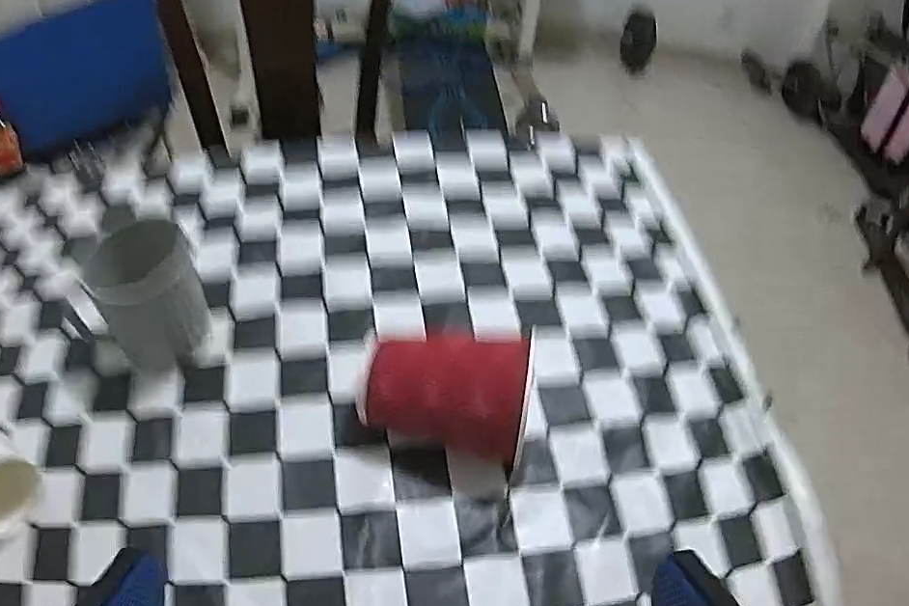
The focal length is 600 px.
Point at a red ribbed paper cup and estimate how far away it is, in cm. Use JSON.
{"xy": [456, 389], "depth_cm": 36.2}
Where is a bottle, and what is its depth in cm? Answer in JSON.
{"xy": [1, 141], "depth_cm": 93.5}
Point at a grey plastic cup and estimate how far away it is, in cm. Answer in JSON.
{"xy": [140, 316], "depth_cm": 37.2}
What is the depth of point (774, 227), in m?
1.648
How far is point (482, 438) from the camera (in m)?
0.366
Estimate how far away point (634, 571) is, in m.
0.375
